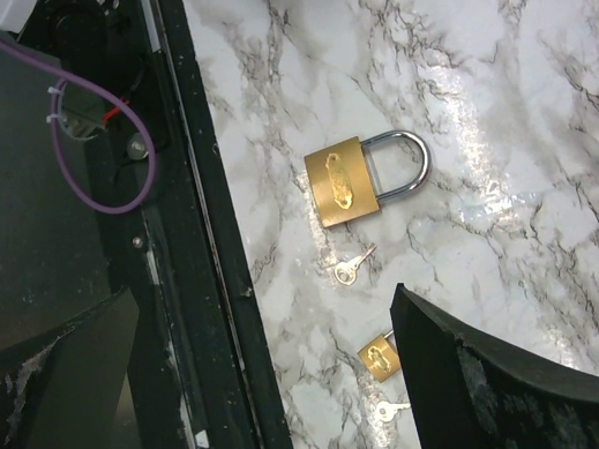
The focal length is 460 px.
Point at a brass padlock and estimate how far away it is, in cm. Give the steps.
Position in the image: (379, 356)
Edge pixels: (374, 341), (395, 372)
Apparent span = √((395 - 374)² + (372 - 341)²) = 37 px
Physical span ≈ 2.9 cm
Depth = focal length × physical span / apparent span = 460 × 2.9 / 37 = 36.1 cm
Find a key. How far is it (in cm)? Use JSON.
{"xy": [345, 271], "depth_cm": 38.7}
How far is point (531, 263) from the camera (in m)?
0.333
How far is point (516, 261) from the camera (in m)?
0.337
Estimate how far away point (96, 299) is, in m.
0.487
